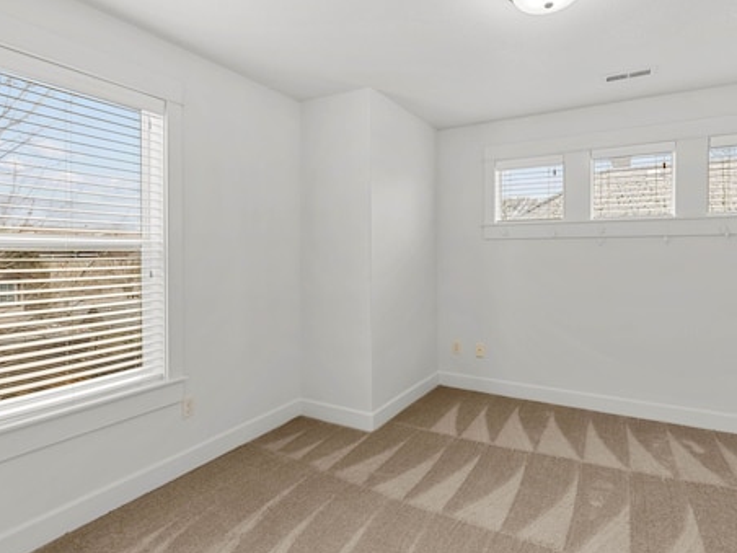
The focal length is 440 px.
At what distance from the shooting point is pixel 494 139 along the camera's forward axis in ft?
12.5

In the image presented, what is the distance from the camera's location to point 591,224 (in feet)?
11.3

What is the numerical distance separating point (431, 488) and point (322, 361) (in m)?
1.28

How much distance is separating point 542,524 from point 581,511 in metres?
0.26

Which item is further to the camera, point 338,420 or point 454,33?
point 338,420

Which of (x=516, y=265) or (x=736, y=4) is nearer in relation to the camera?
(x=736, y=4)

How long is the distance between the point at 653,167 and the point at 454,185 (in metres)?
1.56

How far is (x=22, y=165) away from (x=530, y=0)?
2.27 metres

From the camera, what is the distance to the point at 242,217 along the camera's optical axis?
2.87 m

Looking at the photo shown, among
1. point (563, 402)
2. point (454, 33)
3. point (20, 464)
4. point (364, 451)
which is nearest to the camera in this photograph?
point (20, 464)

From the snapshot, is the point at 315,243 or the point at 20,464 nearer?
the point at 20,464

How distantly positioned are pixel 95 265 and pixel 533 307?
3.19 m

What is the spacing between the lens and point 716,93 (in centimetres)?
300

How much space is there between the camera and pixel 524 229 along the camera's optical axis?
3.71 meters

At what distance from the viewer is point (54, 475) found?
6.56ft

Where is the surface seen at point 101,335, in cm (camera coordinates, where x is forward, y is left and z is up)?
(220, 133, -29)

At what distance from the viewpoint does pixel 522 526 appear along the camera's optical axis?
2.09 m

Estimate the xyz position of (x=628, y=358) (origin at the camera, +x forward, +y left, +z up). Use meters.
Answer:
(3.37, -2.00, -0.62)

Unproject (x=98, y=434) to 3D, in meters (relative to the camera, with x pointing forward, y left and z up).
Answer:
(2.16, 1.30, -0.76)

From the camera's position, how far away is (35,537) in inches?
76.0

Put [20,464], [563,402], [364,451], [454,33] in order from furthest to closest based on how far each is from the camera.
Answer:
[563,402], [364,451], [454,33], [20,464]

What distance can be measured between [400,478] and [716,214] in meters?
2.82

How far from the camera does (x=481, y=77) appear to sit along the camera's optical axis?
112 inches
